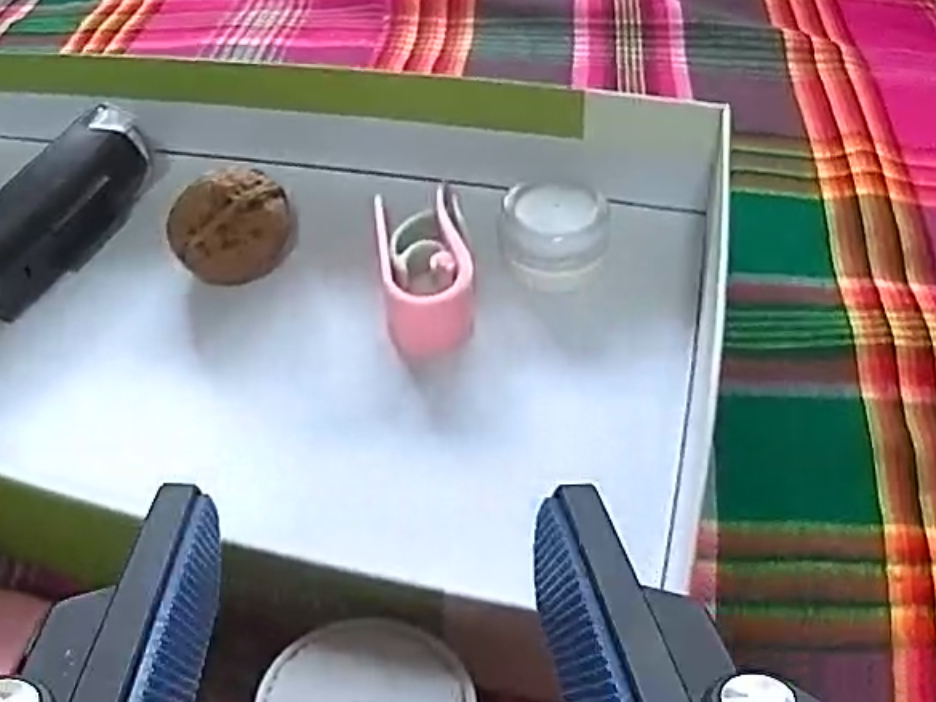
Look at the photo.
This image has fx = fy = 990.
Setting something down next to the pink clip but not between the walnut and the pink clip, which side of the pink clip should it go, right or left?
Right.
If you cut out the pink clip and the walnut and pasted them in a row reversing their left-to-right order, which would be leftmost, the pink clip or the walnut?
The pink clip.
